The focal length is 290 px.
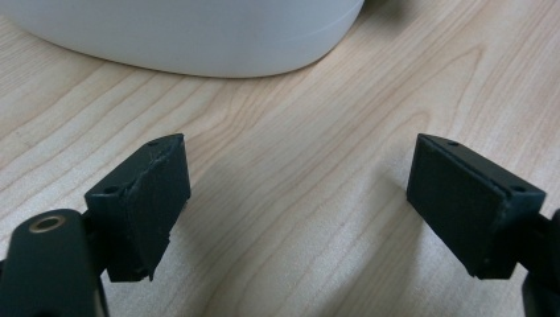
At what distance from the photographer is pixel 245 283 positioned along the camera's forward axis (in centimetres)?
9.0

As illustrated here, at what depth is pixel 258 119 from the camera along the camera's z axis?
115mm

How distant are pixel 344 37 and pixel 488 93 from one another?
0.220 ft

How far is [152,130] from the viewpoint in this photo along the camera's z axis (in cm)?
11.2

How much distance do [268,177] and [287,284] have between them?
0.037 metres

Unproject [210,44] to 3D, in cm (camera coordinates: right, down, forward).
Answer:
(-2.5, -4.2, 10.4)

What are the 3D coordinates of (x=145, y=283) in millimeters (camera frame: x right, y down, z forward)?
(-42, 39, 90)

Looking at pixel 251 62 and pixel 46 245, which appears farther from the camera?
pixel 251 62

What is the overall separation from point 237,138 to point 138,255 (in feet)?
0.190

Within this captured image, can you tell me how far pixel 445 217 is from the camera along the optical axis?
0.245ft

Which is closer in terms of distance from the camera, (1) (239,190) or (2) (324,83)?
(1) (239,190)

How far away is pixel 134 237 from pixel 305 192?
58 mm

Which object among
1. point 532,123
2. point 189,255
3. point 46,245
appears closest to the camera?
point 46,245

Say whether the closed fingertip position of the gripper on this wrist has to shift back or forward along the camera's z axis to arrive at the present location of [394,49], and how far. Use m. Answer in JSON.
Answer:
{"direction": "forward", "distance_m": 0.020}

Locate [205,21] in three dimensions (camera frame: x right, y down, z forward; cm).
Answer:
(-2.5, -4.6, 9.6)

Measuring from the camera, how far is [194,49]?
107 mm

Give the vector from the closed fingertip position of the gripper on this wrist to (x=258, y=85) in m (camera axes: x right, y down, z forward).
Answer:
(-0.019, -0.033, 0.010)

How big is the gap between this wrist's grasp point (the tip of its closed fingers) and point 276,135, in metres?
0.016

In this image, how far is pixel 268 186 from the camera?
0.104 metres

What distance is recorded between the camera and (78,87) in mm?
119

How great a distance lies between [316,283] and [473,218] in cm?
4.9

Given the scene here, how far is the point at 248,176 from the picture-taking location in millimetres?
105

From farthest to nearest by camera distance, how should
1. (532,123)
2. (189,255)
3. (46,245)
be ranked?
(532,123) > (189,255) > (46,245)

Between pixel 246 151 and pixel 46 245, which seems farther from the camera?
pixel 246 151

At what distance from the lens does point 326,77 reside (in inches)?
4.90

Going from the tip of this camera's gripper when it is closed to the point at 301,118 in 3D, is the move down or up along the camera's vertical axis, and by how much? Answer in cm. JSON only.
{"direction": "up", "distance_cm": 1.8}
